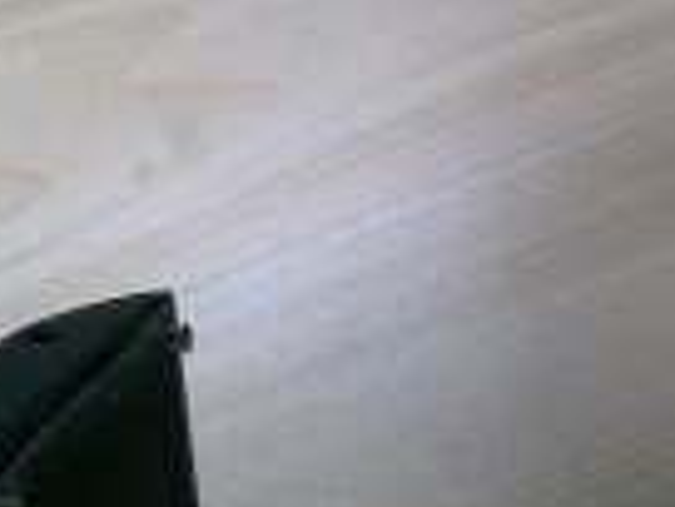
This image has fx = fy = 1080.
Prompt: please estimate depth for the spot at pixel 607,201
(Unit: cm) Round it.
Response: 16 centimetres

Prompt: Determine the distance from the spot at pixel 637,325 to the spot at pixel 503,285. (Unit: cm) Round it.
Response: 2 centimetres

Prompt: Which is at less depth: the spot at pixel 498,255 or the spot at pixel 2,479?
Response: the spot at pixel 2,479

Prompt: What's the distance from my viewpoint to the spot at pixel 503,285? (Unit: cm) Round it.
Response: 16 centimetres

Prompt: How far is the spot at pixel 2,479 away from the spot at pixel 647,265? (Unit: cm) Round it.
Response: 11 centimetres

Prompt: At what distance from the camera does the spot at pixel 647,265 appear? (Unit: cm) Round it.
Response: 16 centimetres

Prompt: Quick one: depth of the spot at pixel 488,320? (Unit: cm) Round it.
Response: 16 centimetres

